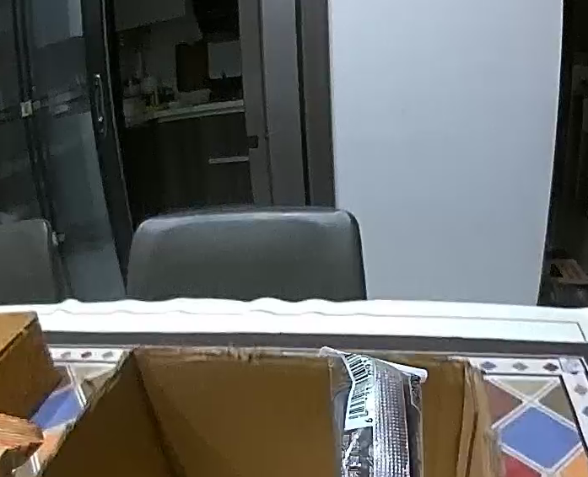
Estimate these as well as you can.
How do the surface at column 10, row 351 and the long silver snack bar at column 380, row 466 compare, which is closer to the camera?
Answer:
The closer one is the long silver snack bar at column 380, row 466.
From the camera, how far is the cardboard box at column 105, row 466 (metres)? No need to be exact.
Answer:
That's 0.29 m.
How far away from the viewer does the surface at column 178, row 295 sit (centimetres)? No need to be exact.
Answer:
Its depth is about 78 cm.
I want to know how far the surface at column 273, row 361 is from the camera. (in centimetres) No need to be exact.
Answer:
The depth is 32 cm.
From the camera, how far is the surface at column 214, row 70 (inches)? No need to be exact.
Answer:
That's 147 in.
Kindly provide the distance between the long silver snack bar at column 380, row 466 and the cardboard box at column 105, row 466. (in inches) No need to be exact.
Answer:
Approximately 10 in.
